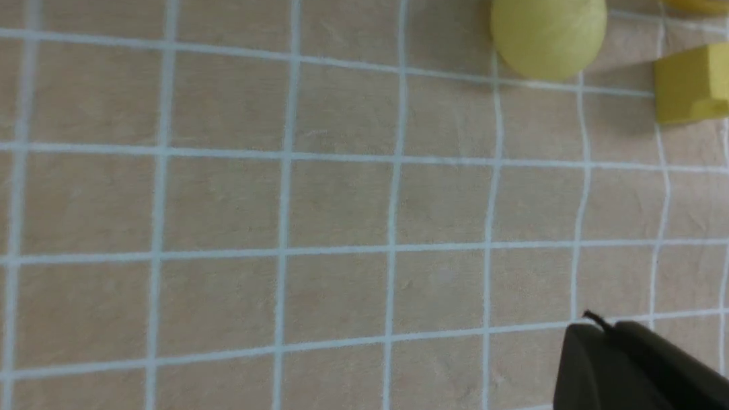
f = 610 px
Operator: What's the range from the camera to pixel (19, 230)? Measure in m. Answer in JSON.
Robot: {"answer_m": 0.219}
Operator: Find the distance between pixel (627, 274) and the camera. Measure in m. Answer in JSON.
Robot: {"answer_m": 0.305}
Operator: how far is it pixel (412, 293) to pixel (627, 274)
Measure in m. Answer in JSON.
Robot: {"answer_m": 0.117}
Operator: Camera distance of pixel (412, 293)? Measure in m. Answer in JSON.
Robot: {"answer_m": 0.268}
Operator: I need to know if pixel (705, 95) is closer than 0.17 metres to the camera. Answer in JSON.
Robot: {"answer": false}
